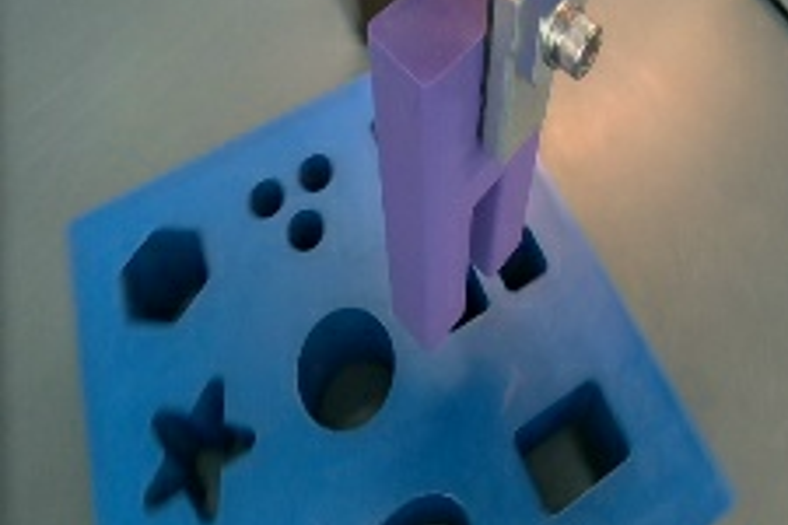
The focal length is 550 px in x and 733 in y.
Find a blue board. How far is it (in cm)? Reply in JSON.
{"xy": [225, 302], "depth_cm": 25.5}
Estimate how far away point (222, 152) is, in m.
0.293
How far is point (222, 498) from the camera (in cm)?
21.8
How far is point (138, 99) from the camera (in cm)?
37.6
